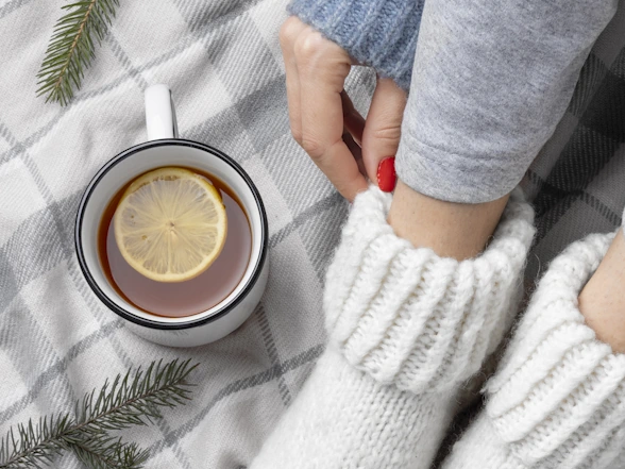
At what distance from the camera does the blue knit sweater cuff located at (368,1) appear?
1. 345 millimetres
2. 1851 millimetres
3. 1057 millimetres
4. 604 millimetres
4.
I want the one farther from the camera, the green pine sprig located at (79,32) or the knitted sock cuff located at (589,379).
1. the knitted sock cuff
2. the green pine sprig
2.
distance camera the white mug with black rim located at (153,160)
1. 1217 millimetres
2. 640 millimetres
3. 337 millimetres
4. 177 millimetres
2.
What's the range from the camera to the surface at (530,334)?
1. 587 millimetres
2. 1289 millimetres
1.
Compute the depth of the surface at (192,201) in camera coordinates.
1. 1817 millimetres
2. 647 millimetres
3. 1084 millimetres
2.
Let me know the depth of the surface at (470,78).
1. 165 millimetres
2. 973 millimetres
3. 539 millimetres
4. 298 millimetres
3.
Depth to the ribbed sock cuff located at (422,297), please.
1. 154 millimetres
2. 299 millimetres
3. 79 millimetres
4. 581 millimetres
4.
